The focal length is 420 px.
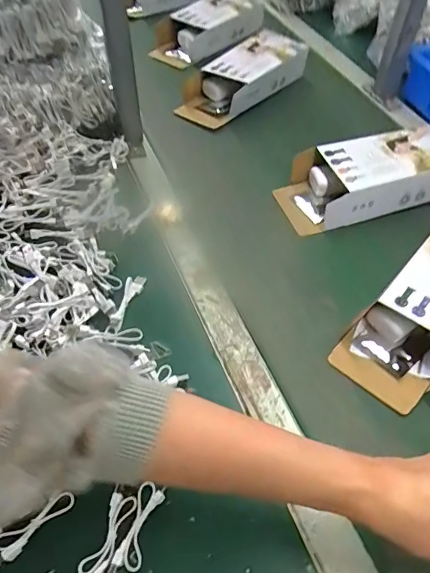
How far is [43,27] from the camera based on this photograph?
1.785 feet

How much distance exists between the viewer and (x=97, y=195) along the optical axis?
0.565m

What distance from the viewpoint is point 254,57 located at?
2.429 feet

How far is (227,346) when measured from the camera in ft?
1.465

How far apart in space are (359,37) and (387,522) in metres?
0.978

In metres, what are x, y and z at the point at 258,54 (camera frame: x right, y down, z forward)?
(0.075, -0.396, 0.748)

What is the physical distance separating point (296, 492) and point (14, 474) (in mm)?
162

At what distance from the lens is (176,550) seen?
0.325 metres

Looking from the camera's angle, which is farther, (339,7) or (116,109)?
(339,7)

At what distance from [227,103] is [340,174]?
0.261 meters

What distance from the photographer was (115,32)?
0.522 metres

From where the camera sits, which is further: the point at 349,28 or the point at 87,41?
the point at 349,28

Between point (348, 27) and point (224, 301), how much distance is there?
74.9 centimetres

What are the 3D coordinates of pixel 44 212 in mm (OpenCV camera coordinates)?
(-211, -91, 539)

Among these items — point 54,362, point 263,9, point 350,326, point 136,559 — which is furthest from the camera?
point 263,9

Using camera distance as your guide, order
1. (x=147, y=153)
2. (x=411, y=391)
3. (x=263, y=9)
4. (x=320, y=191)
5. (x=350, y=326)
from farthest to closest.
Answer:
(x=263, y=9)
(x=147, y=153)
(x=320, y=191)
(x=350, y=326)
(x=411, y=391)

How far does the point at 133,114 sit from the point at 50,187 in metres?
0.160

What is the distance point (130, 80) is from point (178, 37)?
0.311 meters

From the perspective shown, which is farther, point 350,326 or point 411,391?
point 350,326

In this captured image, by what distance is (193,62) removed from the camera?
0.837 m

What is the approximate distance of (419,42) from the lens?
728mm

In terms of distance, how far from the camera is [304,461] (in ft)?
0.822

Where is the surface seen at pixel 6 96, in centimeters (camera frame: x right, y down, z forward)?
(-27.8, -25.3, 58.9)
